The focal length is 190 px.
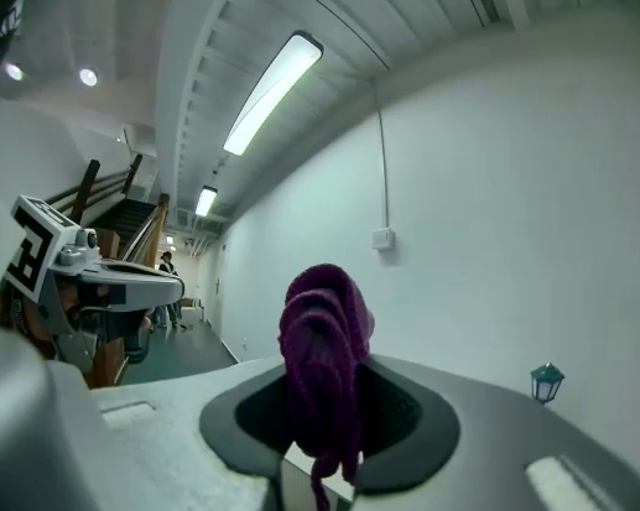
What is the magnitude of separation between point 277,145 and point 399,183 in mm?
1634

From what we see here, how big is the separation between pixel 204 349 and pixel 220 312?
715 millimetres

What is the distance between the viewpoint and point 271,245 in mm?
1745

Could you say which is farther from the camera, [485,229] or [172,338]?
[172,338]

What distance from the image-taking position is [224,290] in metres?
2.967

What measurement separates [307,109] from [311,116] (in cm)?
9.1

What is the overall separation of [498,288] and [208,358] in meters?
2.993

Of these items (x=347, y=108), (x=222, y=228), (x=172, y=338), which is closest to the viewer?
(x=347, y=108)

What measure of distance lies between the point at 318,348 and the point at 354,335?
19mm

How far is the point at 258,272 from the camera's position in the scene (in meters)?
1.910

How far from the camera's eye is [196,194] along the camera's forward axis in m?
2.994

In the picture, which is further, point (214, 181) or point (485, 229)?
point (214, 181)

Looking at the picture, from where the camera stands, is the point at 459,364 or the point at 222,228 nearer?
the point at 459,364

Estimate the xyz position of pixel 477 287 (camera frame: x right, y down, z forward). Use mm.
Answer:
(510, 104, 489)

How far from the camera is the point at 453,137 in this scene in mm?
607

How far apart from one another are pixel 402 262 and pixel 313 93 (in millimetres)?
1503

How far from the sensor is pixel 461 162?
58.0cm

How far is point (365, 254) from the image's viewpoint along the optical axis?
0.884m

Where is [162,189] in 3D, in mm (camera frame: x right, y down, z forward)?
(-2406, -1006, 2315)

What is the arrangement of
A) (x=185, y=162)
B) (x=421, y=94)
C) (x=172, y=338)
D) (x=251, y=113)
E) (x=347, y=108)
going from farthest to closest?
(x=172, y=338), (x=185, y=162), (x=347, y=108), (x=251, y=113), (x=421, y=94)

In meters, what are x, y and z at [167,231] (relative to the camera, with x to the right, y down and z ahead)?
(-3.452, -0.543, 3.592)

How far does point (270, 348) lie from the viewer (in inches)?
57.75

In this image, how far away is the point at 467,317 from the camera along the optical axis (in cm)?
49.4
